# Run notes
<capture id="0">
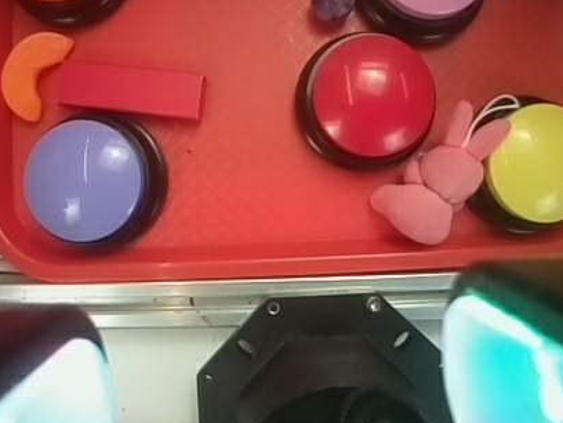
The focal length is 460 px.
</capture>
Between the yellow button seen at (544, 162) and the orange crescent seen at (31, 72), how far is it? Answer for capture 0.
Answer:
Approximately 320mm.
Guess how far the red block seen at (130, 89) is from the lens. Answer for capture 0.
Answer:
Approximately 271mm.
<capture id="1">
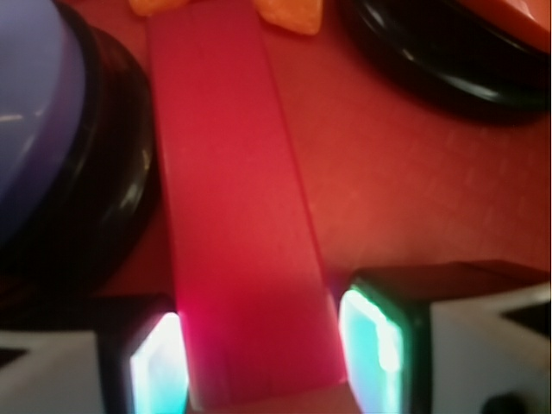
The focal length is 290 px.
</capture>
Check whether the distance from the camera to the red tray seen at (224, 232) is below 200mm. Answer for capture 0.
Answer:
No.
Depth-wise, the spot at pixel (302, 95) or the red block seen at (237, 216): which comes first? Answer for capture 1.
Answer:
The red block seen at (237, 216).
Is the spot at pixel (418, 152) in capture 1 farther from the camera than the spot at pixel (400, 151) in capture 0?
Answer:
No.
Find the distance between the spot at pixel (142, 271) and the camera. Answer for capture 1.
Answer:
Approximately 68mm.
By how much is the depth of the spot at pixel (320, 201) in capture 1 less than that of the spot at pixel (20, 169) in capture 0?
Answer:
217mm.
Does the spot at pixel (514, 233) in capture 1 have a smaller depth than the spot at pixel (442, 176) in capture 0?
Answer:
Yes.
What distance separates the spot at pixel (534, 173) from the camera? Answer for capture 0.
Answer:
Approximately 264mm.
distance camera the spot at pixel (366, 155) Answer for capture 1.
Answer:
Approximately 77mm.
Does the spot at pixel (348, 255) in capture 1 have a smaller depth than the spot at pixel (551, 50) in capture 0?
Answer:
Yes.
